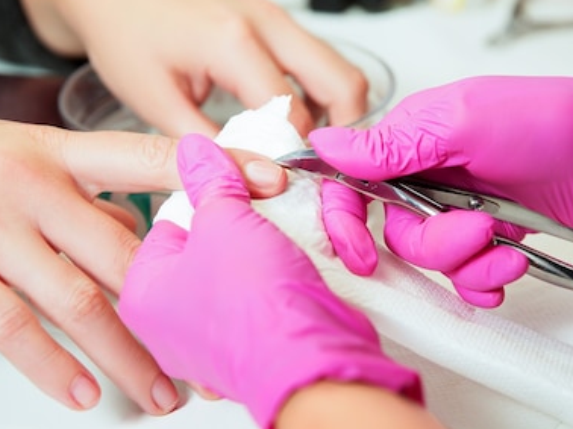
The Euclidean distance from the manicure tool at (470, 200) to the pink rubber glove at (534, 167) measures 2.6 centimeters.
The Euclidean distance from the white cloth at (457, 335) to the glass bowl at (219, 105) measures 21.7 centimeters.
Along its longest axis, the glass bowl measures 15.4 centimeters.
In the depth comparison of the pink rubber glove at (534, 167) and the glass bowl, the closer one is the pink rubber glove.
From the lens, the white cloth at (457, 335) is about 49.1 centimeters away.
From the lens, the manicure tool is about 52.2 centimeters away.
